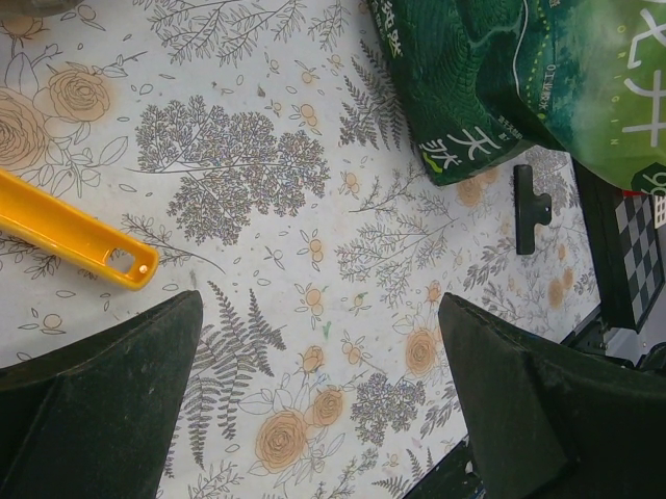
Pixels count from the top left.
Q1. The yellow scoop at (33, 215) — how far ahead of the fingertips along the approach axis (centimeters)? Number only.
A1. 4.7

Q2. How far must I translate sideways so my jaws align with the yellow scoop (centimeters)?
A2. 13.1 to the left

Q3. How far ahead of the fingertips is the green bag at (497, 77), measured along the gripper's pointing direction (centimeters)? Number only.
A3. 17.6

